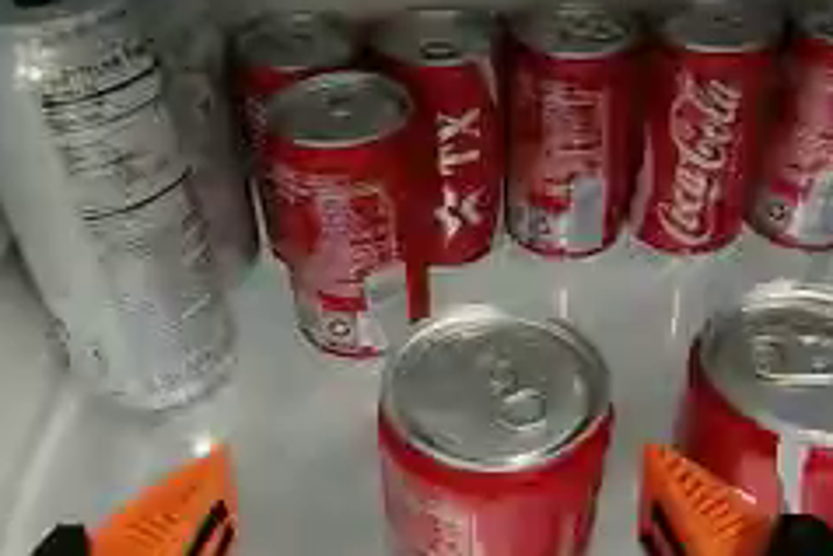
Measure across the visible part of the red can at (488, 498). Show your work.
Actual size ~ 4.9 cm
Edges: (386, 498), (596, 498)
Apparent size = 596 - 386 = 210 px
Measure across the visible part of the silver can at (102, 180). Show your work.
Actual size ~ 5.9 cm
Edges: (7, 218), (180, 150)
Apparent size = sqrt((180 - 7)**2 + (218 - 150)**2) = 186 px
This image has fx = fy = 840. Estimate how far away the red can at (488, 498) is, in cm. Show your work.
Depth = focal length * actual size / apparent size = 840 * 4.9 / 210 = 19.6 cm
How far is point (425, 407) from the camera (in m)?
0.190
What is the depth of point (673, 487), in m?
0.170
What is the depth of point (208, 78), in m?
0.332
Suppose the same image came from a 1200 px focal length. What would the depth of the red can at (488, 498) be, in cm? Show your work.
Depth = focal length * actual size / apparent size = 1200 * 4.9 / 210 = 28.0 cm
